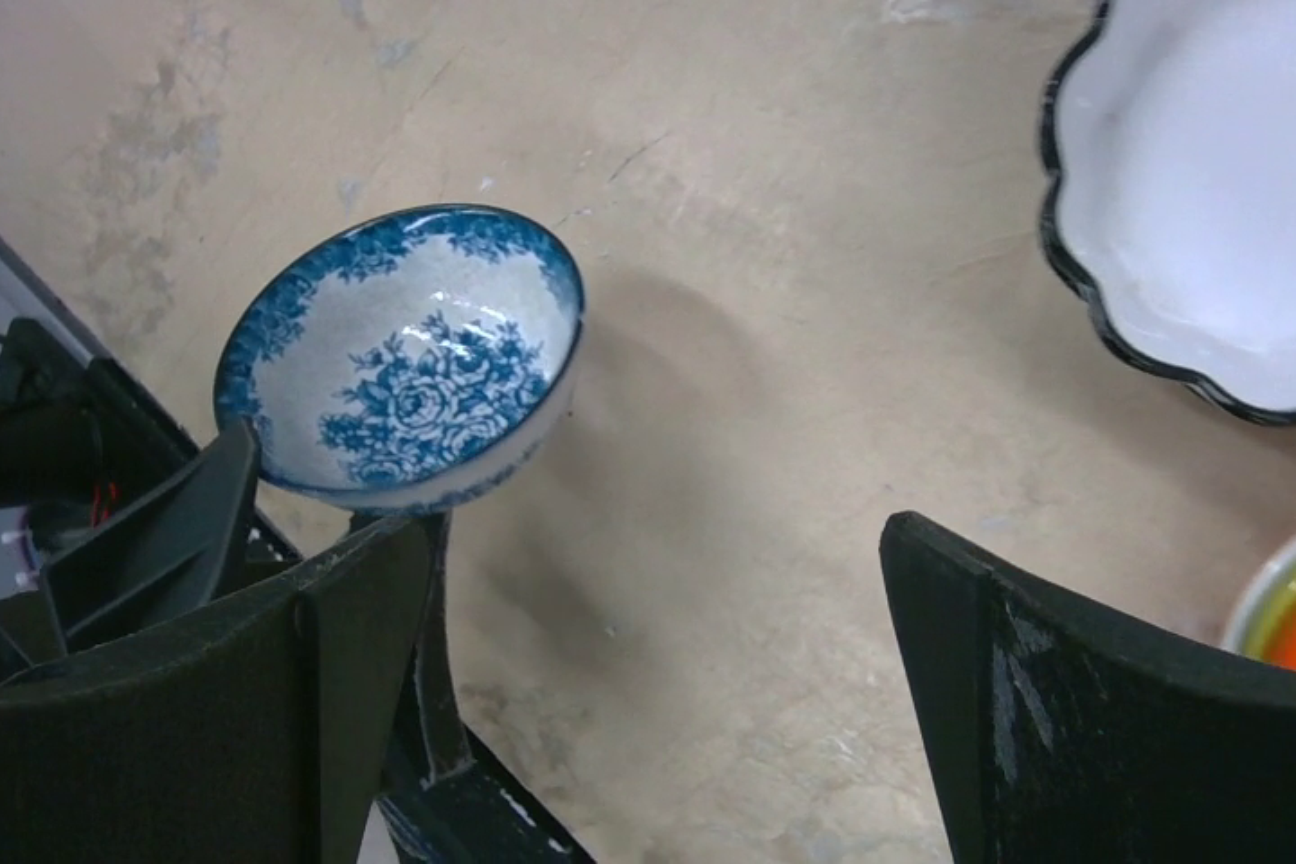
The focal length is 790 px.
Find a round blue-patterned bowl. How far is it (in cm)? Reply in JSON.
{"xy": [396, 364], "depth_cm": 26.4}
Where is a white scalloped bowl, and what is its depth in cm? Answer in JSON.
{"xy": [1228, 130], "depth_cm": 22.1}
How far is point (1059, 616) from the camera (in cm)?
9.2
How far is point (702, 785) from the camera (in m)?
0.34
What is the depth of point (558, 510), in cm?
35.7
